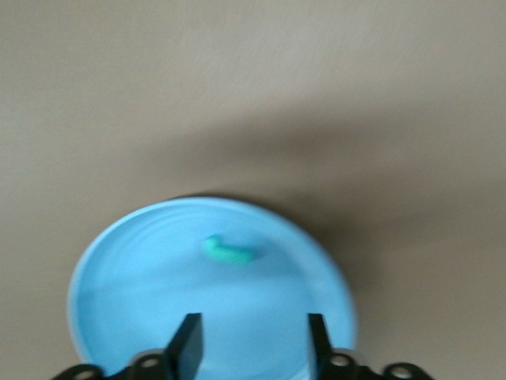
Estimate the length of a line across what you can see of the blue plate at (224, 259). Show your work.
True size: about 19.3 cm
Edge pixels: (68, 302), (351, 302)
Size in the image = 351 - 68 = 283 px
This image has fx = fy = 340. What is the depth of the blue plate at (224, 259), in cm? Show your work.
Depth = focal length * true size / size in the image = 340 * 19.3 / 283 = 23.2 cm
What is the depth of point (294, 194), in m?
0.228
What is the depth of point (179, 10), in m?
0.196
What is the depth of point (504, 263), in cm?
23.6
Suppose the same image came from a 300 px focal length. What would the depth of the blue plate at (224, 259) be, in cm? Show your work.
Depth = focal length * true size / size in the image = 300 * 19.3 / 283 = 20.5 cm
